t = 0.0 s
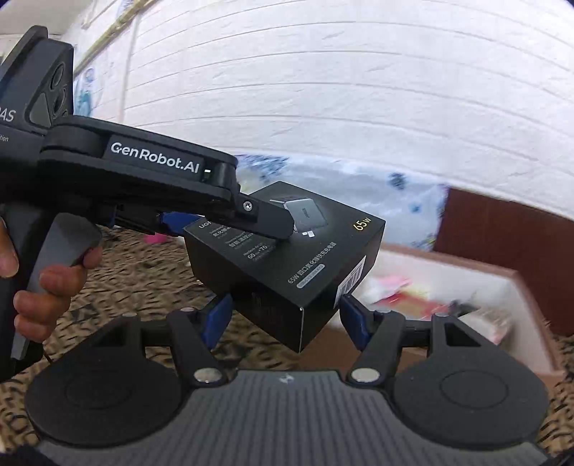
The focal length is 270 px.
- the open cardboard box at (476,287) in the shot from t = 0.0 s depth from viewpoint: 38.2 cm
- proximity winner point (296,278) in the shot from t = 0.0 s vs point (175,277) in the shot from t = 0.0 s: Point (296,278) in the shot from t = 0.0 s
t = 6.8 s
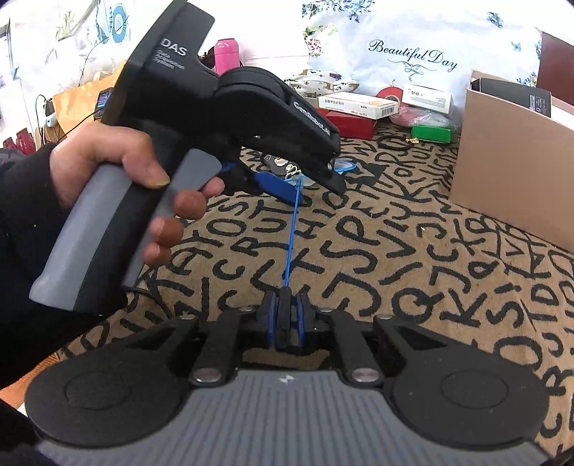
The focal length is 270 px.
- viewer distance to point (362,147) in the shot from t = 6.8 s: 33.6 cm
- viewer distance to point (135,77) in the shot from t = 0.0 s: 71.4 cm
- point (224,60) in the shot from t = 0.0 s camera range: 55.4 cm
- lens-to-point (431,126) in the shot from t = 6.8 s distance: 32.7 cm
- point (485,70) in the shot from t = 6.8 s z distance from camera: 29.3 cm
